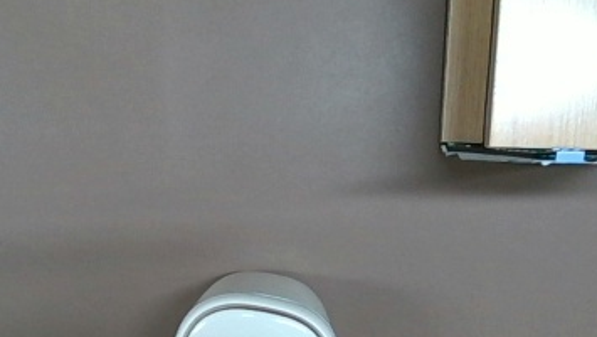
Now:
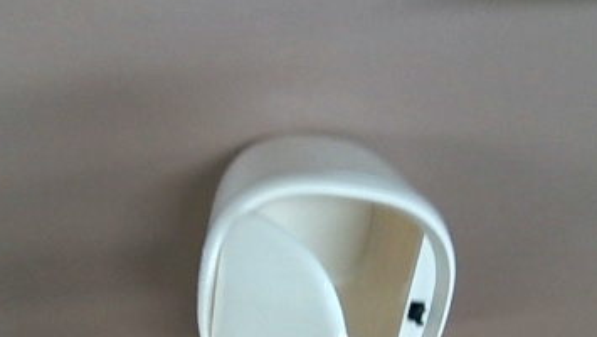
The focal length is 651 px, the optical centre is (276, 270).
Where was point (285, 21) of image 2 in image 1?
[253, 197]
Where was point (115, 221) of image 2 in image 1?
[125, 322]
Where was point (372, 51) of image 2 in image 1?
[312, 221]
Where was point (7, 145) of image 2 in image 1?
[60, 263]
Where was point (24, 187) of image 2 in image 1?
[66, 293]
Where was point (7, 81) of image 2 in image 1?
[67, 221]
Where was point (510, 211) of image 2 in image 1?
out of view
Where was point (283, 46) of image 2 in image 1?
[251, 213]
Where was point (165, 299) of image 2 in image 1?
out of view
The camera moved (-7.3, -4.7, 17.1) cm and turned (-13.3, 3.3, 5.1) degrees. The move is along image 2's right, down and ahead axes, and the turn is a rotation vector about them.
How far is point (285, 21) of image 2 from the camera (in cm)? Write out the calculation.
In image 1: (253, 197)
Lens distortion: small
Corrected for the turn = (253, 197) rotated by (13.3, -3.3, -5.1) degrees = (199, 41)
Shift in x = 199 - 285 = -86 px
Pixels from centre = 199 - 276 = -77 px
Depth = (focal length × move right - pixels from centre × move ahead) / shift = (651 × (-7.3) - (-77) × 17.1) / (-86) = (-4752.3 - (-1316.7)) / (-86) = -3435.6 / (-86) = 39.9 cm
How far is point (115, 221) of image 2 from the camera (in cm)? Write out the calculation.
In image 1: (125, 322)
Lens distortion: small
Corrected for the turn = (125, 322) rotated by (13.3, -3.3, -5.1) degrees = (82, 185)
Shift in y = 185 - 221 = -36 px
Pixels from centre = 185 - 270 = -85 px
Depth = (focal length × move down - pixels from centre × move ahead) / shift = (651 × (-4.7) - (-85) × 17.1) / (-36) = (-3059.7 - (-1453.5)) / (-36) = -1606.2 / (-36) = 44.6 cm
